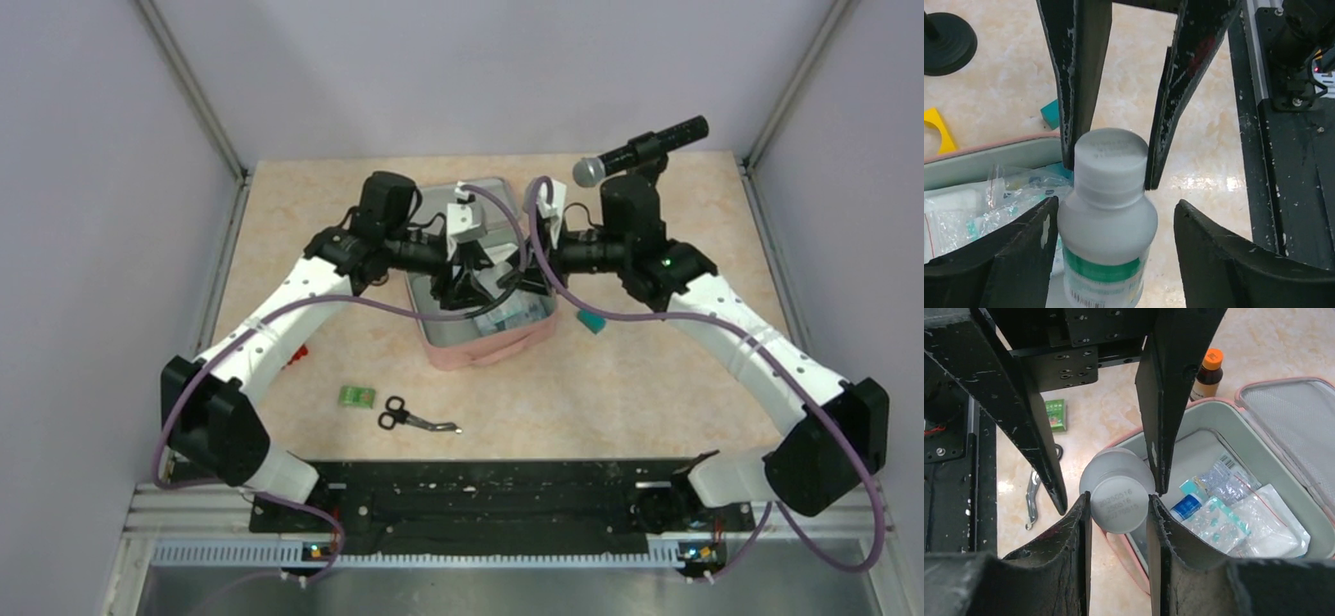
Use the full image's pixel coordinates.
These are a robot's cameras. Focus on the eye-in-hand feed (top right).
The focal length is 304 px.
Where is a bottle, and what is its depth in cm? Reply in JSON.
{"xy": [1110, 231], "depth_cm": 11.9}
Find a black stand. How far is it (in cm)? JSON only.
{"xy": [938, 43], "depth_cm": 44.7}
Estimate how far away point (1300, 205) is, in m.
0.405
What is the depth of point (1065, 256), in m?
0.138
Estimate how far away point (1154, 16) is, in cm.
50.6
